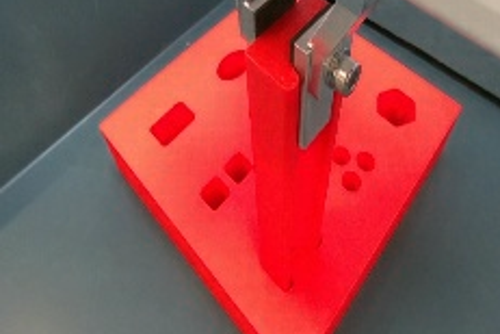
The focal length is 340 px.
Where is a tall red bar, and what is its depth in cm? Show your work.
Location: (291, 181)
Edges: (287, 15), (305, 258)
Span in the image = √((305 − 287)² + (258 − 15)²) = 244 px
True span ≈ 12.3 cm
Depth = focal length × true span ÷ span in the image = 340 × 12.3 ÷ 244 = 17.1 cm
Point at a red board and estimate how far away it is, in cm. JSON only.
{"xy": [182, 142], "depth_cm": 28.3}
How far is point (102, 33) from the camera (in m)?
0.356
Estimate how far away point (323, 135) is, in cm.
15.9
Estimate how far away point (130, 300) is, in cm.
27.5
